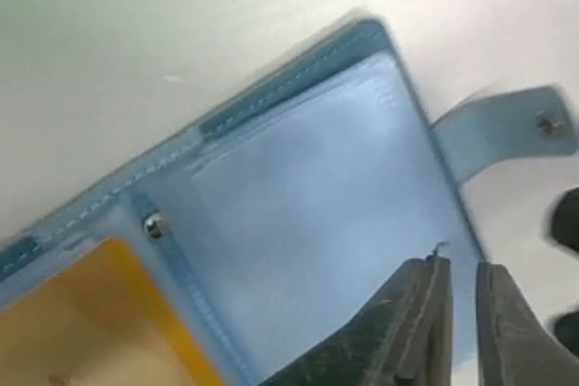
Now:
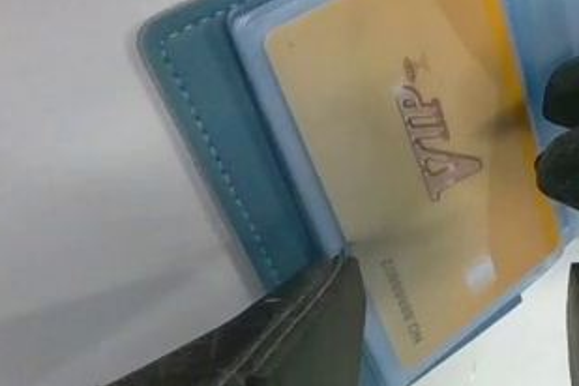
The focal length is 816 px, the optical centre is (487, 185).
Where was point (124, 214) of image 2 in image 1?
out of view
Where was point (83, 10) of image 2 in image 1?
out of view
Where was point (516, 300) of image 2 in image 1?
out of view
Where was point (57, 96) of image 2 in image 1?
out of view
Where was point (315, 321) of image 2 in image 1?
on the gripper
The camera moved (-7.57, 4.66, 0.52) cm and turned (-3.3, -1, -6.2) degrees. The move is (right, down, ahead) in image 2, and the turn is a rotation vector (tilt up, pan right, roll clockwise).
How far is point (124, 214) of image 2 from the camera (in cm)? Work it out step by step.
Same point in image 1: out of view, so can't triangulate
Depth by eye: about 14.3 cm
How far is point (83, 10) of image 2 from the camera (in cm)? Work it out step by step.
Same point in image 1: out of view, so can't triangulate
Depth by eye: about 13.0 cm
